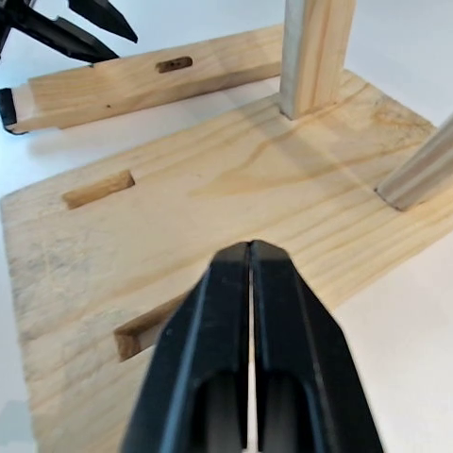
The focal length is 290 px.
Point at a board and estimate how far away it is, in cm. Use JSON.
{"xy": [99, 263], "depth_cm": 12.9}
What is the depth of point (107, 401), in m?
0.10
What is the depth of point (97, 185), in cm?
15.7
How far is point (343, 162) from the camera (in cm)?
15.9
